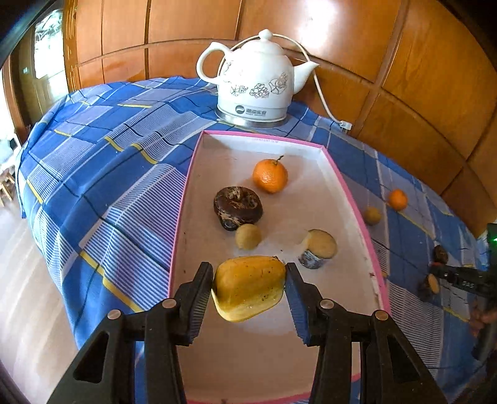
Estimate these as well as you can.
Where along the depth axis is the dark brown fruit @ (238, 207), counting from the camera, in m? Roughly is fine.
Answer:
It's roughly 0.18 metres from the lens.
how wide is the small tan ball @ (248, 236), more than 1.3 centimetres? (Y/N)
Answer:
Y
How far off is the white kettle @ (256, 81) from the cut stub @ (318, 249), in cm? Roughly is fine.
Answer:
Looks like 28 centimetres.
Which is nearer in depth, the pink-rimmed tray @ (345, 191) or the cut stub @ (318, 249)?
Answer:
Going with the cut stub.
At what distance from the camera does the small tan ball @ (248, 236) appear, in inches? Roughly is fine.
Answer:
Depth: 7 inches.
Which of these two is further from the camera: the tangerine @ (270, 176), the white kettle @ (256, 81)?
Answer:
The white kettle, I'd say.
